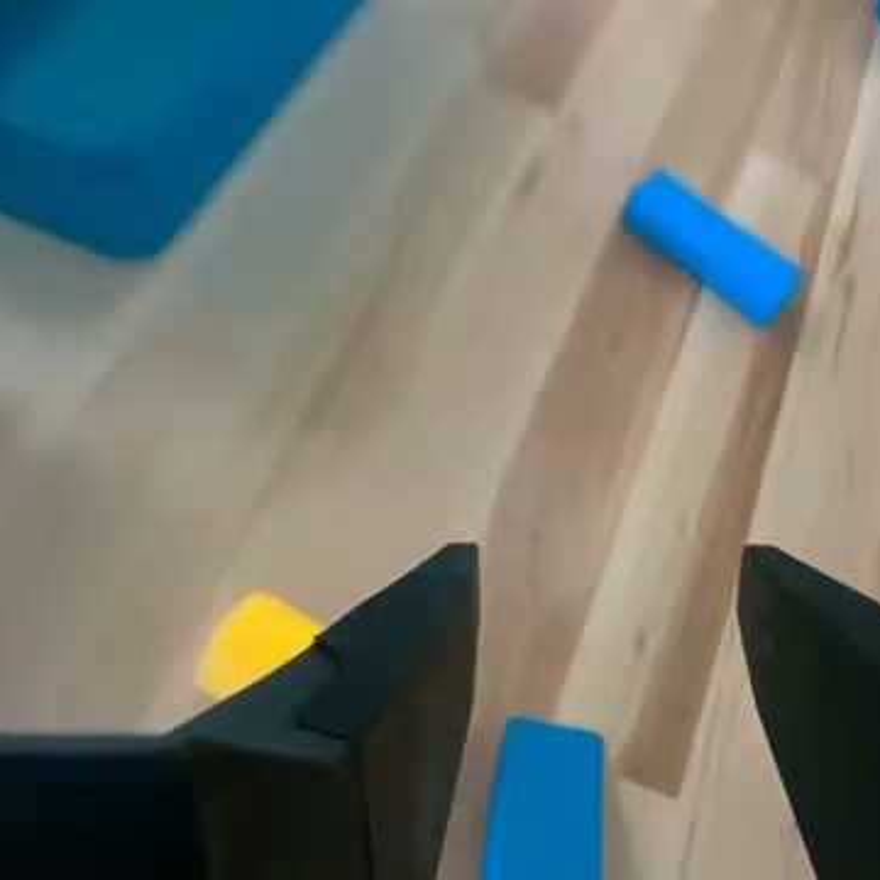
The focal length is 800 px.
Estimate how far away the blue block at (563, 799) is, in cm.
22.7
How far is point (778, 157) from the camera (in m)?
0.36
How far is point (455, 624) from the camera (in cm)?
8.7
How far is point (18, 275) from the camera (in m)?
0.27
